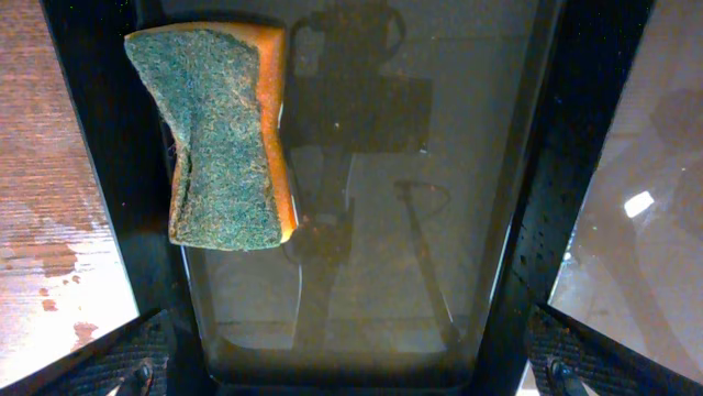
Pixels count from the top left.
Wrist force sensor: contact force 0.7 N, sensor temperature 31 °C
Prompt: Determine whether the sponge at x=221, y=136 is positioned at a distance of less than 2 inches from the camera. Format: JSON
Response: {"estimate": false}

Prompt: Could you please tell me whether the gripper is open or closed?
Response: It is open

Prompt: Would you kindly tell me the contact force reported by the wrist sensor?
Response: 0.7 N

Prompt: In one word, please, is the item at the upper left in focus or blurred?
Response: Focused

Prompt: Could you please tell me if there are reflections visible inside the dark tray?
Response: Yes, there are

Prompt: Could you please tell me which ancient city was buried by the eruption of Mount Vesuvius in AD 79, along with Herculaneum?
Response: Pompeii

